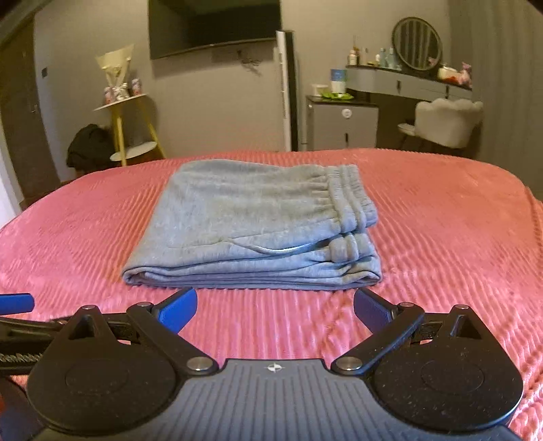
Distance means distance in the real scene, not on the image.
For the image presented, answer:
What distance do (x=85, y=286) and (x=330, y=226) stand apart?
1.110ft

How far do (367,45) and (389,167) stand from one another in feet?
5.069

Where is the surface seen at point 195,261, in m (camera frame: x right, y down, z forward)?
(-0.084, 0.032, 0.258)

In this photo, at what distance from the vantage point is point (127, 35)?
1.276 metres

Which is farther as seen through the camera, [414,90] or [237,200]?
[414,90]

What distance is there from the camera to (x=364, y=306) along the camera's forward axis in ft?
0.378

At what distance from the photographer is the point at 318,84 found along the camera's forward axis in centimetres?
160.0

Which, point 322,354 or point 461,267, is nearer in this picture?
point 322,354

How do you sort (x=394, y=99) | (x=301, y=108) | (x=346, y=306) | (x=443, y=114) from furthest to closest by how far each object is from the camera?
(x=301, y=108)
(x=394, y=99)
(x=443, y=114)
(x=346, y=306)

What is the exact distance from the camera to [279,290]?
274mm

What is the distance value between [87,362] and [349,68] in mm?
1877

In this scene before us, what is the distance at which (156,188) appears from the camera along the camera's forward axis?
0.503m

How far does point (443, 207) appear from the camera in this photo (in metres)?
0.387

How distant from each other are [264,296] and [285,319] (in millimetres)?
37

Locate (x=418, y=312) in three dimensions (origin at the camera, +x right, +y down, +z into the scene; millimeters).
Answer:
(53, 30, 80)

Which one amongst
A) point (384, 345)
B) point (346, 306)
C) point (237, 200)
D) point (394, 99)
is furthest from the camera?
point (394, 99)

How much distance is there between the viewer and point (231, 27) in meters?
1.338

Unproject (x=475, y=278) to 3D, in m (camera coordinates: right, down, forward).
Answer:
(0.256, 0.061, 0.247)

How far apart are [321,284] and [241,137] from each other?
180.6 cm

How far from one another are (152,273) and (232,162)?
23.1cm

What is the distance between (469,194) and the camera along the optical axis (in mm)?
425

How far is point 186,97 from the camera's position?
167.1 cm

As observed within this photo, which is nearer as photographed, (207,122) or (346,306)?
(346,306)
